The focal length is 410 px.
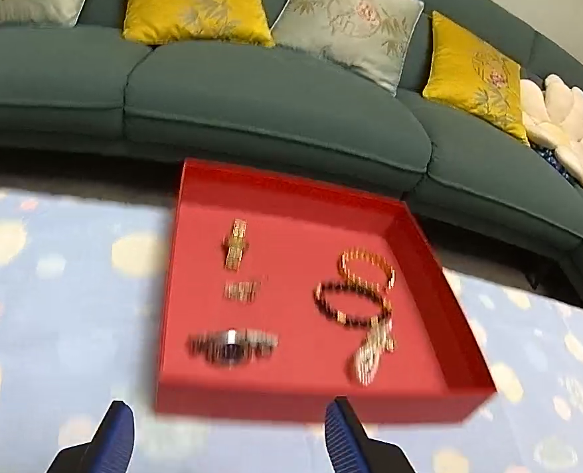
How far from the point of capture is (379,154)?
89.7cm

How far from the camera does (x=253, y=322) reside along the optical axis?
30.6 centimetres

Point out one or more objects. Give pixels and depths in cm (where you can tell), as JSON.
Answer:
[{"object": "silver watch", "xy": [233, 346], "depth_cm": 26.3}, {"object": "red tray", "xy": [449, 326], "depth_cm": 33.0}, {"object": "dark bead bracelet", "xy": [346, 303]}, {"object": "pale chain", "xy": [372, 356]}, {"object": "gold bracelet", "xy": [369, 267]}, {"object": "teal sofa", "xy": [230, 87], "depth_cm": 82.2}]

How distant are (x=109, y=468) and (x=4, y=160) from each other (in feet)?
4.118

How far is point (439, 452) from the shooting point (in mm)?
260

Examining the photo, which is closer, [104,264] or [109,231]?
[104,264]

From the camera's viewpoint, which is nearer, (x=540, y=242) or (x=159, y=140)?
(x=159, y=140)

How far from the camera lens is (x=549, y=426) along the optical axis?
0.313 meters

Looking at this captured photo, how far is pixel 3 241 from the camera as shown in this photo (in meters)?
0.288

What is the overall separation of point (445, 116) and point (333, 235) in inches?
33.10

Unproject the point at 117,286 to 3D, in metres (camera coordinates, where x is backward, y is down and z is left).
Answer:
(-0.290, 0.036, 0.131)

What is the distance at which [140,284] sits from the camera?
30.0 centimetres

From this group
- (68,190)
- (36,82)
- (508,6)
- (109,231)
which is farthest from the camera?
(508,6)

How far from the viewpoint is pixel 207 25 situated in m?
0.997

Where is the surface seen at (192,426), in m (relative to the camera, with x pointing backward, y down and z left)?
(-0.223, 0.114, 0.058)

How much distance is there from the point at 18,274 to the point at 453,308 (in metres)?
0.356

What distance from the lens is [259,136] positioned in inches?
32.79

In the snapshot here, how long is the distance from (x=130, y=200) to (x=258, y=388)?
0.908 meters
